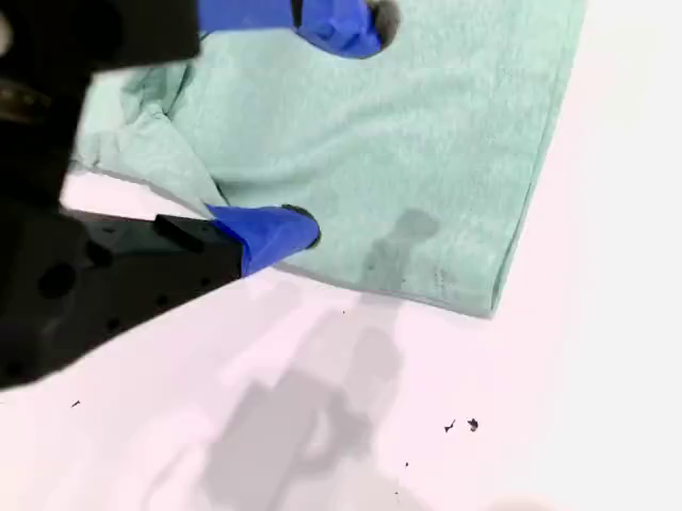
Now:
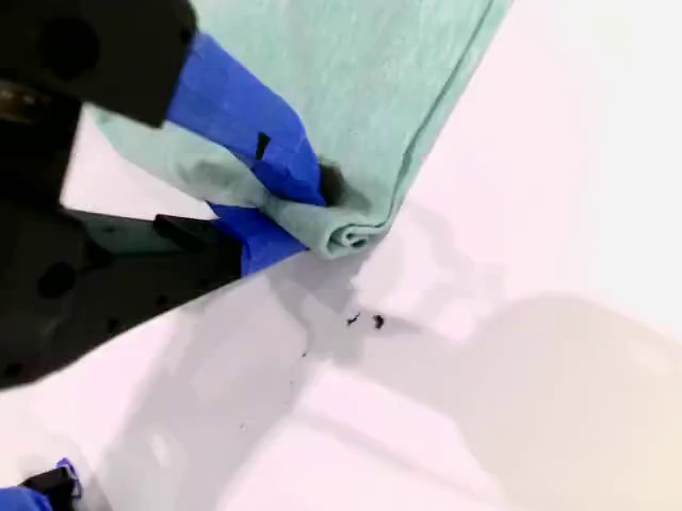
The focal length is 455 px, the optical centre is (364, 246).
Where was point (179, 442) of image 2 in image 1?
out of view
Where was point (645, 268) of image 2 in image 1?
out of view
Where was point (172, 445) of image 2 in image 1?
out of view
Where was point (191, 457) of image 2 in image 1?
out of view
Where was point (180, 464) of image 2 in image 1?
out of view
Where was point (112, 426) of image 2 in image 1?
out of view
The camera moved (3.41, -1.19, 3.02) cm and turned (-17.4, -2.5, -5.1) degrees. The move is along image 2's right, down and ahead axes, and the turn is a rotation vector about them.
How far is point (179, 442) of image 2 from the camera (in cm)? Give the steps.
Same point in image 1: out of view, so can't triangulate
Depth ≈ 14.2 cm
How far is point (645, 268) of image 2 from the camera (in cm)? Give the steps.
Same point in image 1: out of view, so can't triangulate
Depth ≈ 8.8 cm
